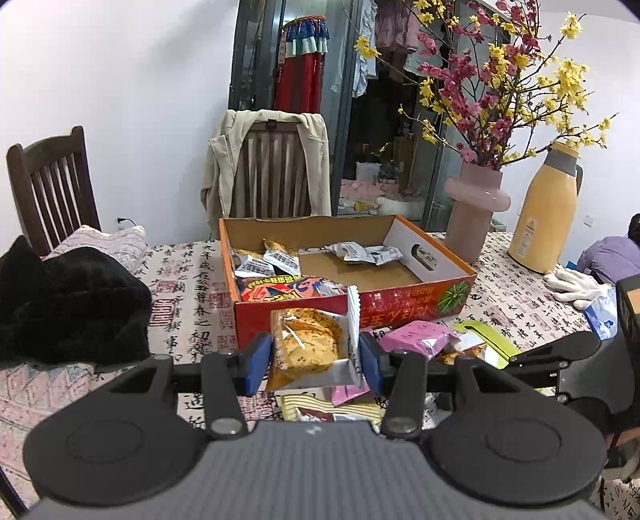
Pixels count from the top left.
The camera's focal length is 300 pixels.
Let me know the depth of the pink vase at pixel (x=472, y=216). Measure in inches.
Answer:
about 20.6 in
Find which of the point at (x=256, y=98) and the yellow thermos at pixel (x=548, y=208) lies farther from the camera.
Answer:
the point at (x=256, y=98)
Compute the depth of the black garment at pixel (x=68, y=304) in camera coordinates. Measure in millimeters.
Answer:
about 248 mm
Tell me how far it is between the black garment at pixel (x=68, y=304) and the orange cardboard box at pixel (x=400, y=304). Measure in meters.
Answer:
about 0.385 m
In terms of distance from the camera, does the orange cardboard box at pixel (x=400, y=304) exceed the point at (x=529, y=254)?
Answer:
nope
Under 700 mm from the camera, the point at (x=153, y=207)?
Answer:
nope
